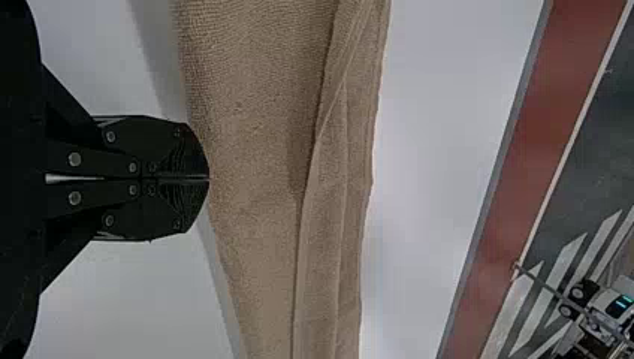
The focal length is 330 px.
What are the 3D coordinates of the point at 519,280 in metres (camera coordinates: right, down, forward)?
(2.191, 1.107, 3.474)

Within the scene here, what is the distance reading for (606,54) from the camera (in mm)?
2193

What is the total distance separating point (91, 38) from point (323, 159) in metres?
0.174

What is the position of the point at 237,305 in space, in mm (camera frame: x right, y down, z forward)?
(-77, 123, 311)

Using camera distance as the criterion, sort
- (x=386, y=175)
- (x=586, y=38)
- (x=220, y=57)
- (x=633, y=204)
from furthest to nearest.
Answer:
(x=633, y=204)
(x=586, y=38)
(x=386, y=175)
(x=220, y=57)

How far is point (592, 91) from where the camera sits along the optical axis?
7.697 ft

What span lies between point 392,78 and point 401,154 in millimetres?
88

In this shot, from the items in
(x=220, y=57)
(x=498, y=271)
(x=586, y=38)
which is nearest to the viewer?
(x=220, y=57)

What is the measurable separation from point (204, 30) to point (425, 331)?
2.033 ft

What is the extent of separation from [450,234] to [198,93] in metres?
0.416

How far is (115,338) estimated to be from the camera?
0.273 meters

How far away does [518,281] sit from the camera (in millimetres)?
3451

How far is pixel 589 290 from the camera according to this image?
499.8 cm

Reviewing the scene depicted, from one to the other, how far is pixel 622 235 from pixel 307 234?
6937 millimetres

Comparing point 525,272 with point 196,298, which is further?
point 525,272

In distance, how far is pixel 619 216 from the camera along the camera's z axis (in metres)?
4.534

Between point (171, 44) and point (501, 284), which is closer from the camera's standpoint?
point (171, 44)

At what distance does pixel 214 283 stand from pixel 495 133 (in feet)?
1.260

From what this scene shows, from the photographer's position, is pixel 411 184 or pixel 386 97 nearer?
pixel 386 97

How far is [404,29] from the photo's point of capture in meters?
0.283

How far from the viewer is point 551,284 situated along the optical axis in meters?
4.297

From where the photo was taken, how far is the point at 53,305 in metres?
0.232

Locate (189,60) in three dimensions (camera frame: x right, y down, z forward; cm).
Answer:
(-7.8, -7.2, 19.6)
